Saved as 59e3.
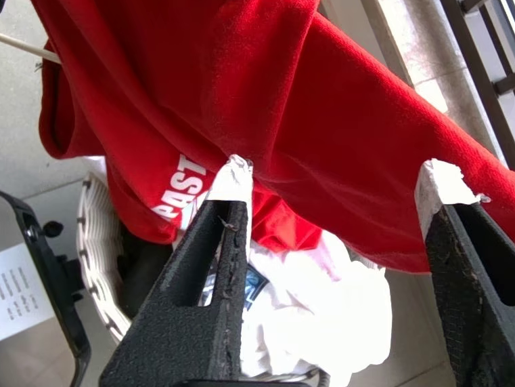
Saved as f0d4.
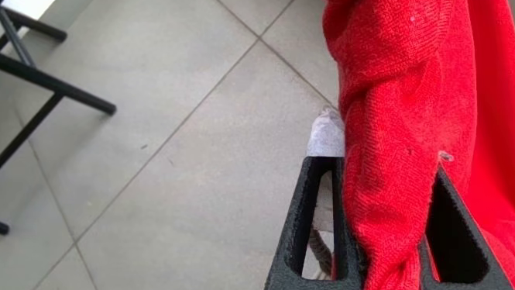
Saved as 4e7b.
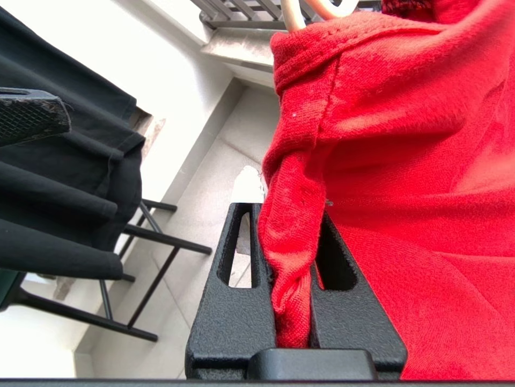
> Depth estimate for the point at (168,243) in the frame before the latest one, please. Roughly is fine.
105 cm
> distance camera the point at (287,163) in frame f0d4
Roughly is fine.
94 cm
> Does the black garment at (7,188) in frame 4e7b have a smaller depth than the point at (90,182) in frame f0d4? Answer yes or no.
yes
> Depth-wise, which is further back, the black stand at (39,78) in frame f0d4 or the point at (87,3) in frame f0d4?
the point at (87,3) in frame f0d4
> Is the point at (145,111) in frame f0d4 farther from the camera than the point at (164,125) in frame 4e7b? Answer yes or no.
no
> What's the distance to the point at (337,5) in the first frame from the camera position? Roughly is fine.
81 cm
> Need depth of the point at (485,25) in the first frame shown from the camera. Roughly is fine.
62 cm
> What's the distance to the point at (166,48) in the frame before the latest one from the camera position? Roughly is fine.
126 cm
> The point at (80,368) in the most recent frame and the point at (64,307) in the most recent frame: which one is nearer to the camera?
the point at (64,307) in the most recent frame
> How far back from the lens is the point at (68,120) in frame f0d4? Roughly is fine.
137 cm
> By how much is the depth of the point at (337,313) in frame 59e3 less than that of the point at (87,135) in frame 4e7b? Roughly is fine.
13 cm
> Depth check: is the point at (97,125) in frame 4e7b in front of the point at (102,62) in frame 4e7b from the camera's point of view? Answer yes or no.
yes
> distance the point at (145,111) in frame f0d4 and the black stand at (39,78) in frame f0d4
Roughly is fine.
23 cm
